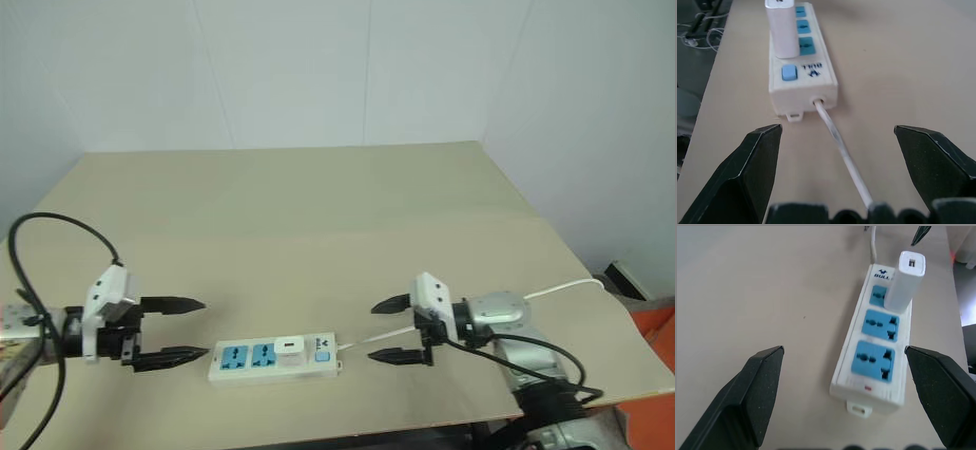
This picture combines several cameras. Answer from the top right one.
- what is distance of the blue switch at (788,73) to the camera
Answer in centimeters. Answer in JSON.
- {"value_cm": 16.4}
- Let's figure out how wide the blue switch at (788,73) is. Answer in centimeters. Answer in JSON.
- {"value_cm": 1.4}
